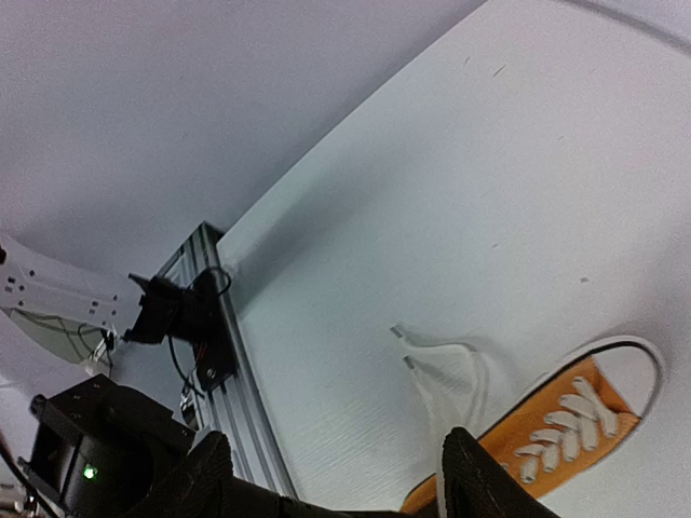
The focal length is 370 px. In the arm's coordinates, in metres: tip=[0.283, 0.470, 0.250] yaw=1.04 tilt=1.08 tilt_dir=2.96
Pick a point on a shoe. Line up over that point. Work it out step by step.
Shoe: at (586, 405)
Where the gripper would land: (497, 438)
Error right in the picture ≈ 0.077 m
Error up in the picture ≈ 0.011 m
Picture right, in the arm's axes = (cos(yaw), sin(yaw)) = (cos(1.04), sin(1.04)) = (0.506, 0.862)
Picture up, in the arm's axes = (-sin(yaw), cos(yaw)) = (-0.862, 0.506)
Move = error right × picture right + error up × picture up = 0.077 × (0.506, 0.862) + 0.011 × (-0.862, 0.506) = (0.029, 0.072) m
Goal = tip + move = (0.283, 0.470) + (0.029, 0.072) = (0.312, 0.542) m
Length of the move = √(0.029² + 0.072²) = 0.078 m
Lined up before moving (within 0.02 m)? 0.078 ≥ 0.02, so no
